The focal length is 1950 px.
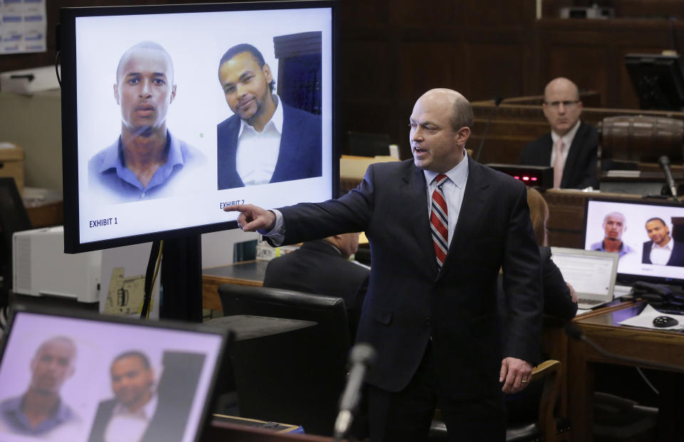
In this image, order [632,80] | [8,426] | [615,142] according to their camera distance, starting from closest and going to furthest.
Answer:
[8,426]
[615,142]
[632,80]

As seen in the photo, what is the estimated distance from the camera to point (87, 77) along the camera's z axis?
4.21 meters

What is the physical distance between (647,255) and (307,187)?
105 inches

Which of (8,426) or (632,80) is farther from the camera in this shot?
(632,80)

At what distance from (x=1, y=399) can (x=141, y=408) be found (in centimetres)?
25

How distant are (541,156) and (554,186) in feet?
0.73

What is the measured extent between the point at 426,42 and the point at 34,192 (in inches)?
293

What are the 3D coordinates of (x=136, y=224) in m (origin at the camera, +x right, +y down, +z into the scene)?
(-0.48, 0.01, 4.51)

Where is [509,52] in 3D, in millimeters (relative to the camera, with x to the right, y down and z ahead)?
(1607, -1624, 18734)

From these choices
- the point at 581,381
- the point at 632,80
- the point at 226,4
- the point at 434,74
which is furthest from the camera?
the point at 434,74

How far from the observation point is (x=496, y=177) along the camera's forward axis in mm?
5258

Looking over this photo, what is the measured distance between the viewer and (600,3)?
19.0 meters

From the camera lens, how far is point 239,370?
624 cm

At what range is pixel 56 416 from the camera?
2.53 meters

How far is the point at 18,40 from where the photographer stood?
14734 mm

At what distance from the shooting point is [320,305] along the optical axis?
18.8 feet

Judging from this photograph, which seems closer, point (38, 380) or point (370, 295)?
point (38, 380)

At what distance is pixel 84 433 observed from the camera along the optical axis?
249 cm

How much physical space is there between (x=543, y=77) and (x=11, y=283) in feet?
30.2

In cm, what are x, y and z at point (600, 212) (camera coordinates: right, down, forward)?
(105, -3, 786)

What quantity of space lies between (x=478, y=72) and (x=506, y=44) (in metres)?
0.51

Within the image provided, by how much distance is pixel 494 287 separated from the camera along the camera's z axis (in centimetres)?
531

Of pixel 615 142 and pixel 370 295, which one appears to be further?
pixel 615 142
